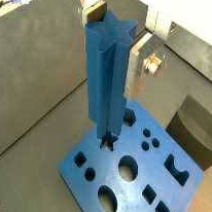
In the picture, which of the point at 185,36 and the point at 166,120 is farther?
the point at 185,36

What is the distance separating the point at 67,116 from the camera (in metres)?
0.450

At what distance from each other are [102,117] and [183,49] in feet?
1.768

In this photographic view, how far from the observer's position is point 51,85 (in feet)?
1.463

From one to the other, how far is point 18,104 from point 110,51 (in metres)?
0.355

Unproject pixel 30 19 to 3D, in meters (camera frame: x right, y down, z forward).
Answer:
(-0.187, -0.159, 0.388)

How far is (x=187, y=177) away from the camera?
0.357m

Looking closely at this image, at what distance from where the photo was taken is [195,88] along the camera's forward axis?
0.536 m

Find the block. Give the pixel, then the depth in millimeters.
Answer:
(129, 172), 398 millimeters

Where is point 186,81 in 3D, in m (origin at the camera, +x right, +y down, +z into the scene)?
(0.272, -0.061, 0.546)

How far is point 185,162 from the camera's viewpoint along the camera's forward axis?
0.368 m

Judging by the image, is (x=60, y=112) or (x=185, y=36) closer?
(x=60, y=112)

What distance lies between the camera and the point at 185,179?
0.360 metres

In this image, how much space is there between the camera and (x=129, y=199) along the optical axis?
325 mm

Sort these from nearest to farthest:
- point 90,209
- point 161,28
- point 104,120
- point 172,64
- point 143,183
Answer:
point 161,28 → point 104,120 → point 90,209 → point 143,183 → point 172,64

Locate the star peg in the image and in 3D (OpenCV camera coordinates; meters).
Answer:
(107, 84), at (0.001, -0.014, 0.135)

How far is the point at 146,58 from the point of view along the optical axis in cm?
10.7

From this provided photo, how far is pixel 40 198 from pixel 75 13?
0.378 m

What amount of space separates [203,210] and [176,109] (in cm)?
20.8
